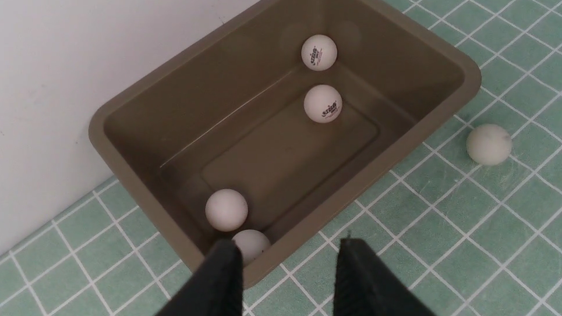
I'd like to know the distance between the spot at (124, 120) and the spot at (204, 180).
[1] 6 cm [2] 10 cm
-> [2]
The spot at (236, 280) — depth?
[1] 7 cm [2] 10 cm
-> [2]
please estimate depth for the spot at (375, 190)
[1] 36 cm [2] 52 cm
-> [2]
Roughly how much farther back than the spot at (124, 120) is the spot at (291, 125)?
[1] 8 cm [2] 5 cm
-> [1]
